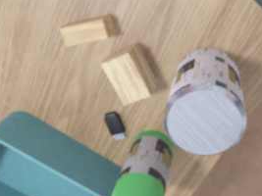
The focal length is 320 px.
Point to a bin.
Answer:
(34, 188)

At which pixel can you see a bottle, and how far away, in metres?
[141, 185], 0.332 metres

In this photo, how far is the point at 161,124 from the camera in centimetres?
41.7

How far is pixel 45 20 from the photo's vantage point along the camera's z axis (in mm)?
393

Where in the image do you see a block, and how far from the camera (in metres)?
(129,73), 0.351 metres

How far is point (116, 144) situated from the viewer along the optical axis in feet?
1.470

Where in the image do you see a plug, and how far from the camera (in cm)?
(115,124), 42.2 cm

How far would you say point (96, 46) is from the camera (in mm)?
391

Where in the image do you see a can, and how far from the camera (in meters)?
[205,104], 0.270 meters

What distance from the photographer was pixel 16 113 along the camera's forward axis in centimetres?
45.3

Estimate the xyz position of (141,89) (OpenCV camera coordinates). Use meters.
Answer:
(0.012, -0.009, 0.356)

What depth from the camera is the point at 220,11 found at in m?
0.339

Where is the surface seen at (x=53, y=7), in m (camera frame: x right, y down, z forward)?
(-0.085, -0.102, 0.383)

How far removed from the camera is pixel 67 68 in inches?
16.27

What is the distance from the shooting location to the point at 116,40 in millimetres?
382
